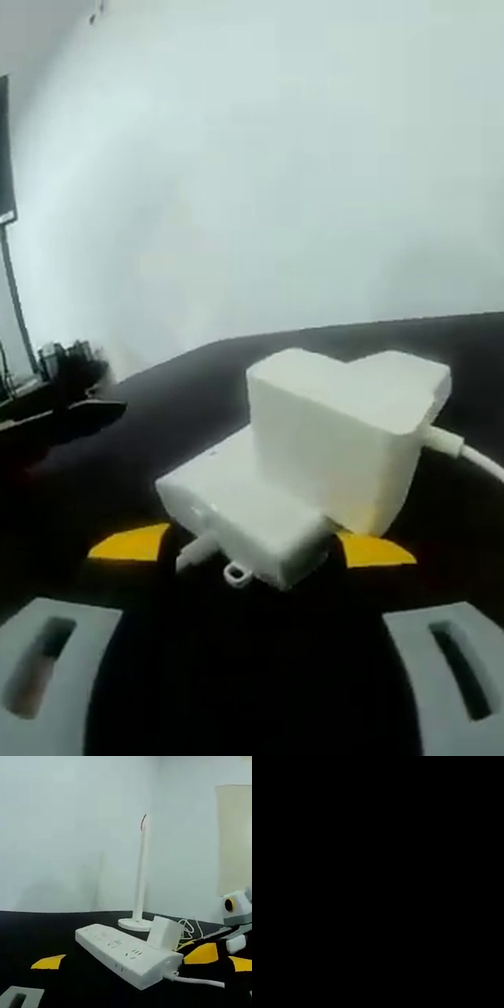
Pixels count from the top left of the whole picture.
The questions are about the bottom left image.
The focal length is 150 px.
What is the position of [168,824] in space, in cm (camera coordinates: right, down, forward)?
(28.4, -40.3, 96.8)

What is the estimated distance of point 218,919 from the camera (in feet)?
2.232

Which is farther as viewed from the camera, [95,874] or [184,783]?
[184,783]

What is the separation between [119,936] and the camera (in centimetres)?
25.7

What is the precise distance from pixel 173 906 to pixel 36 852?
0.787 m

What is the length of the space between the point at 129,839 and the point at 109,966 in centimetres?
82.4

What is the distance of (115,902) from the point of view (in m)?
0.838

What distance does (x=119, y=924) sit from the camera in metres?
0.509

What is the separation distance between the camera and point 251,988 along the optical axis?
4.4 centimetres

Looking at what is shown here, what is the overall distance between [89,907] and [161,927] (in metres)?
0.555

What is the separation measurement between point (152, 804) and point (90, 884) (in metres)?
0.826

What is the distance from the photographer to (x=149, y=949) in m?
0.198

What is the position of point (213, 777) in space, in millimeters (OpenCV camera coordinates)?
(587, -772, 749)

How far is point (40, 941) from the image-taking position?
0.252m

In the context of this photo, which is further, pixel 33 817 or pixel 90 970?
pixel 33 817

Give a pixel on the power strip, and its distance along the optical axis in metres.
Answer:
[127, 957], 0.187 metres

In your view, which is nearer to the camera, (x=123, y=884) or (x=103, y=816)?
(x=103, y=816)

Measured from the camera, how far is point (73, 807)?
0.613m
